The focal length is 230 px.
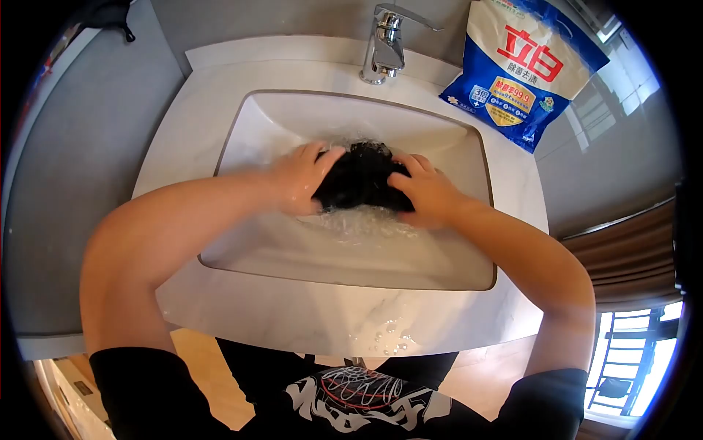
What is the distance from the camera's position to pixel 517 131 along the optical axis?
0.319 metres

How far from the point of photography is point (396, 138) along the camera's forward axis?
1.390 feet

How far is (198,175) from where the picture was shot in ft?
0.867

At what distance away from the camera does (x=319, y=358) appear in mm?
596

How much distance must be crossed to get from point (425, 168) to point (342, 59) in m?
0.269

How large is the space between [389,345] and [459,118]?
15.83 inches

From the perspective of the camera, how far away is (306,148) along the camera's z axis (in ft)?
1.124

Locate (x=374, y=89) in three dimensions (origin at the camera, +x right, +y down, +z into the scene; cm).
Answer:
(5.2, -25.4, 33.4)

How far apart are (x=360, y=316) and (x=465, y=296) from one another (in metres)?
0.153

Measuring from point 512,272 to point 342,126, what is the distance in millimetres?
382

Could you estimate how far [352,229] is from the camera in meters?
0.403

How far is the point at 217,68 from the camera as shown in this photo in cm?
31.9

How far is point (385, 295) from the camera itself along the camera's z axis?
10.57 inches

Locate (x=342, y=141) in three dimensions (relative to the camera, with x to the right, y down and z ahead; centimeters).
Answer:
(-0.6, -18.7, 42.6)

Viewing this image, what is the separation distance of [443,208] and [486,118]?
0.224 metres

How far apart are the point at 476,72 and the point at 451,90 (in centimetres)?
6.9

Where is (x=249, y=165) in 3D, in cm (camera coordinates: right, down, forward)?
(-17.2, -12.4, 36.8)

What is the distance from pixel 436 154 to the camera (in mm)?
425
